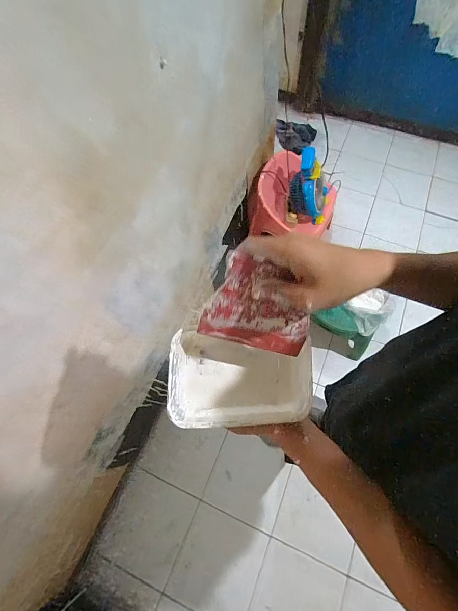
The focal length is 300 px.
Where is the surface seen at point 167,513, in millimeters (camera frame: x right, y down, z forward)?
(-242, 832, 1291)

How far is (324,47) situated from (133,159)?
1321mm

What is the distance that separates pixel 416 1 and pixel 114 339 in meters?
1.970

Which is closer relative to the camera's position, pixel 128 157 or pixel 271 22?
pixel 128 157

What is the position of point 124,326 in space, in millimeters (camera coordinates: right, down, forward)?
(-267, 48, 800)

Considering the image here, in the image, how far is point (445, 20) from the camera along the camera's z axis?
4.079ft

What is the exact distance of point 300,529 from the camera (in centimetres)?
115.4

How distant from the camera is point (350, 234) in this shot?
1.561 metres

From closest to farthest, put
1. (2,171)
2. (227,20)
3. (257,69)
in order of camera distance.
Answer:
(2,171) → (227,20) → (257,69)

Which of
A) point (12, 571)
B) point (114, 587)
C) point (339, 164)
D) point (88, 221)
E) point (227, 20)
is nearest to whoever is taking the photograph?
point (88, 221)

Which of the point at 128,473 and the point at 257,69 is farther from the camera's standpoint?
the point at 128,473

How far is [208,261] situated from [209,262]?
1.6cm

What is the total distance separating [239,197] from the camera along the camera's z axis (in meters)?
1.201

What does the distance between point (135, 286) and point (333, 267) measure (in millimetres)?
621

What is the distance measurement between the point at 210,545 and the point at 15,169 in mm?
1305

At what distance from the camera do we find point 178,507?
1.310 meters

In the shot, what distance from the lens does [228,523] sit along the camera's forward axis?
3.867ft

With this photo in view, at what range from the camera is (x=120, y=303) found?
2.471ft

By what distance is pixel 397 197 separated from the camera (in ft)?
5.341

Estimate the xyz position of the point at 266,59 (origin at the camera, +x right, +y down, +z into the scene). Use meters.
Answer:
(0.122, -0.800, 0.909)

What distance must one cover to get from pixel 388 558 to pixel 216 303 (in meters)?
0.316

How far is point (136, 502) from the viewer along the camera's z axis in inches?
50.39
